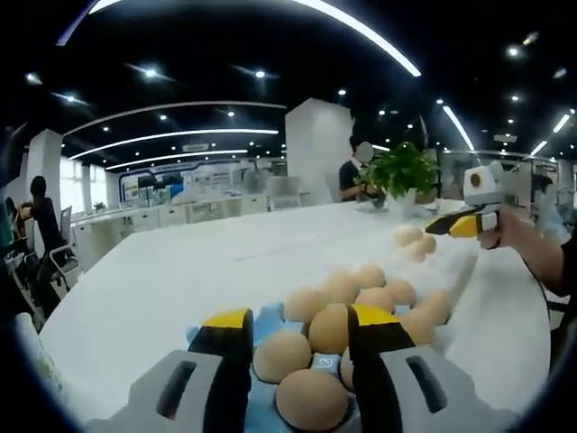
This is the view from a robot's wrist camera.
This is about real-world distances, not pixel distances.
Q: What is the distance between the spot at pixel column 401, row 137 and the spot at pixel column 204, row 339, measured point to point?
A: That's roughly 5.35 metres.
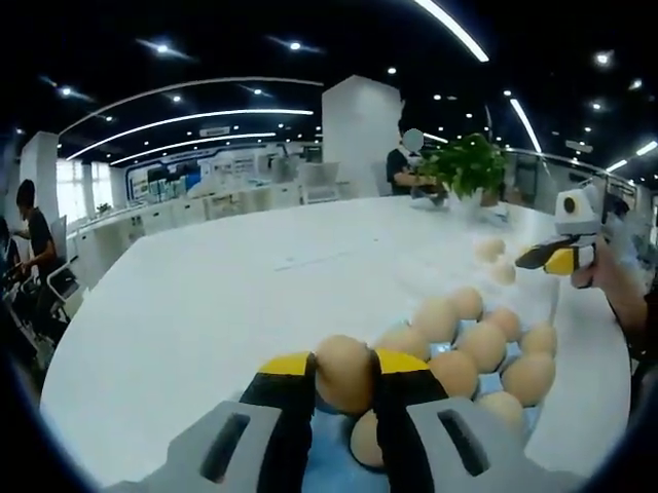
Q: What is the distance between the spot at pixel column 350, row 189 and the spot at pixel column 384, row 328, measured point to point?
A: That's roughly 3.07 metres.
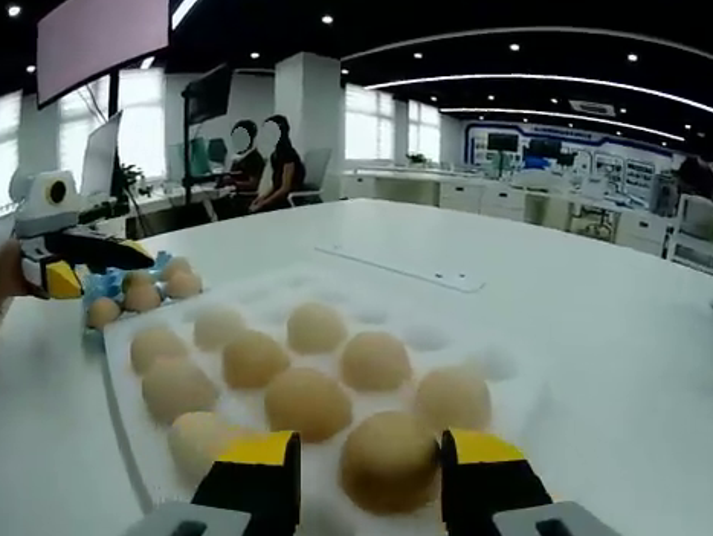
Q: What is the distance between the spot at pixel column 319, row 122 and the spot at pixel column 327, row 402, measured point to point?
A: That's roughly 4.63 metres.
